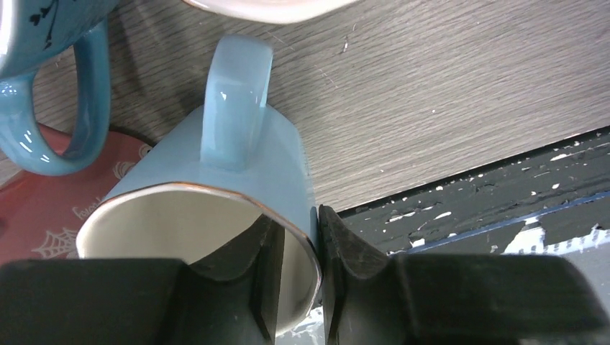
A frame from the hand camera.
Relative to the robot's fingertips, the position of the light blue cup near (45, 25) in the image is higher.
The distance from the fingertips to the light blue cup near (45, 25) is 110 mm.
